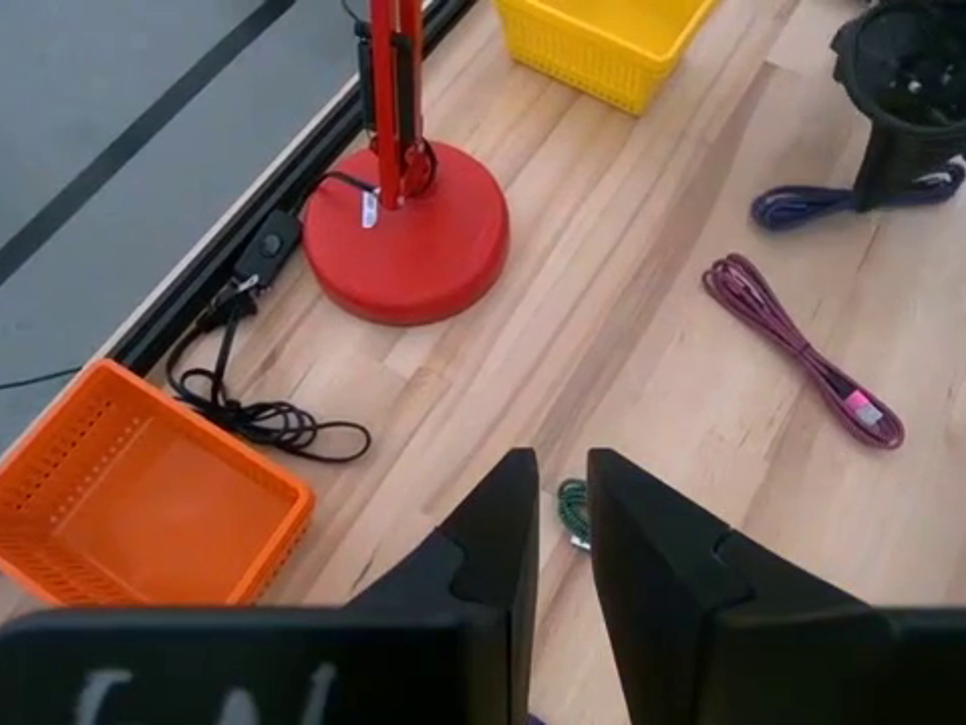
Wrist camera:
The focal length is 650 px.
The gripper is lined up with the yellow basket at 606,43 once it moves 2.4 in to the right and 4.6 in up.
In the wrist camera image, the vertical offset of the orange basket at 131,512 from the gripper's pointing line is 6.4 in down.
To grasp the orange basket at 131,512, the jaws have to slide left.
For the fingertips to be even with the orange basket at 131,512, the arm must advance 9.7 in.
